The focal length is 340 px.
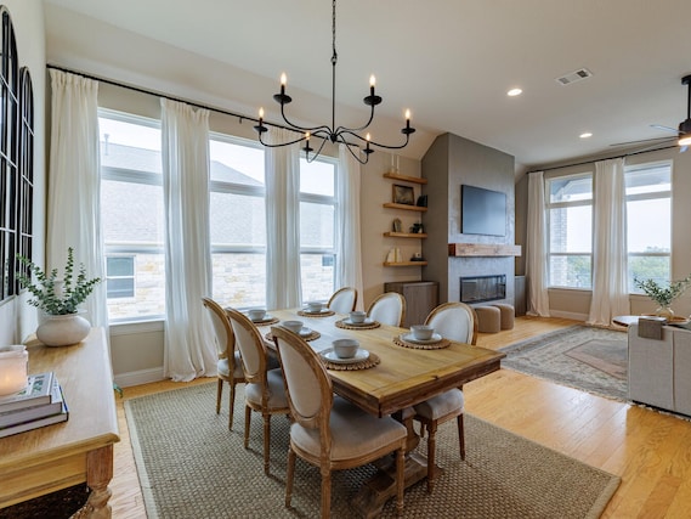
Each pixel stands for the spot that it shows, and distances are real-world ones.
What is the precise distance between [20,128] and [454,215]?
4.91 m

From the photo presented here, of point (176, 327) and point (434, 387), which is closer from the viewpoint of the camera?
point (434, 387)

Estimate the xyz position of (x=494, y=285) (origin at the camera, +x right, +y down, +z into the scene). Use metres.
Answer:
(2.69, 0.46, 6.07)

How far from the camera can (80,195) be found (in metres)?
2.88

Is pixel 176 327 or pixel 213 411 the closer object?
pixel 213 411

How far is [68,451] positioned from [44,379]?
426mm

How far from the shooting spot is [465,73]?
136 inches

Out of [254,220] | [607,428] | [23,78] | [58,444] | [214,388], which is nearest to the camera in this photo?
[58,444]

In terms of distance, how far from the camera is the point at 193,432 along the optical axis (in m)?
2.39

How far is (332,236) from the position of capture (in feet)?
15.1

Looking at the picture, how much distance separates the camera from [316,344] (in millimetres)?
2004

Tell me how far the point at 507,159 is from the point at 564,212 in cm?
176

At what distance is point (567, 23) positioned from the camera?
266cm

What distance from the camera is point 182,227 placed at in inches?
132

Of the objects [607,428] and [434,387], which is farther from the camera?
[607,428]

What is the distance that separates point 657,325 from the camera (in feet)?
8.69

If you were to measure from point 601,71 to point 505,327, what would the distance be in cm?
372

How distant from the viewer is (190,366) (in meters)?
3.37

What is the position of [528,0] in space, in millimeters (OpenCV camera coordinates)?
(1310, -1847, 2407)

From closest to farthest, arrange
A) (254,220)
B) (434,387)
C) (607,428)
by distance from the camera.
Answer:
(434,387) < (607,428) < (254,220)

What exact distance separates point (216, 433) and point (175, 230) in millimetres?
1913

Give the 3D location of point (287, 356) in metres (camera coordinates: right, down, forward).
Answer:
(-0.26, 0.43, 1.52)

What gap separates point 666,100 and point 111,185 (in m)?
6.10
